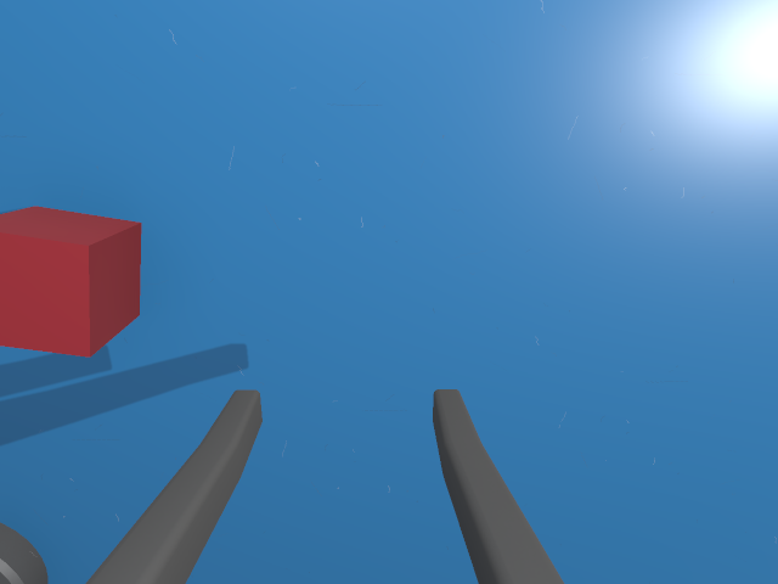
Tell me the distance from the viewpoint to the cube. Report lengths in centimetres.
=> 19.3 centimetres
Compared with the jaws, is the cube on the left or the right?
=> left
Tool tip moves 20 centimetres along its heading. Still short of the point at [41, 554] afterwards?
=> no
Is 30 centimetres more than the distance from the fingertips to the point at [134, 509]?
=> yes
